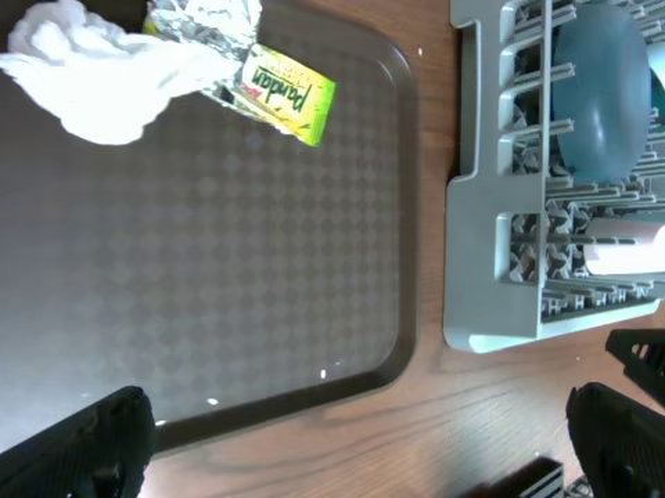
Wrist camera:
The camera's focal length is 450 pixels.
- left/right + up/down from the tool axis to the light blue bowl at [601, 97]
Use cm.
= 23.1 right, then 1.6 up
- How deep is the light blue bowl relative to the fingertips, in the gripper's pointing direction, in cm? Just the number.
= 37.4
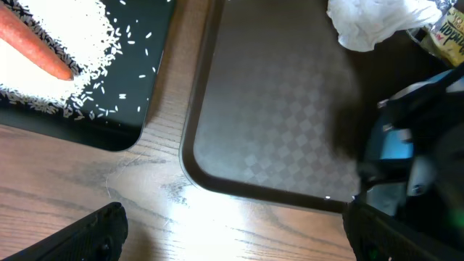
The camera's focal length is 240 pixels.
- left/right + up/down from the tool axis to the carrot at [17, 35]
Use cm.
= 19.4 left, then 5.7 up
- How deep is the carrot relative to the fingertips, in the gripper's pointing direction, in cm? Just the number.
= 15.5
